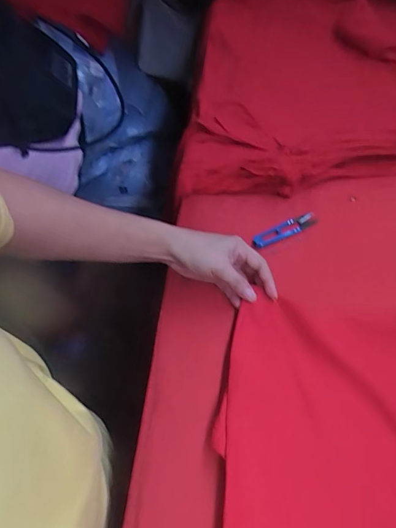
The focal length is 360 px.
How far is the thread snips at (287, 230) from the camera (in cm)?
49.7
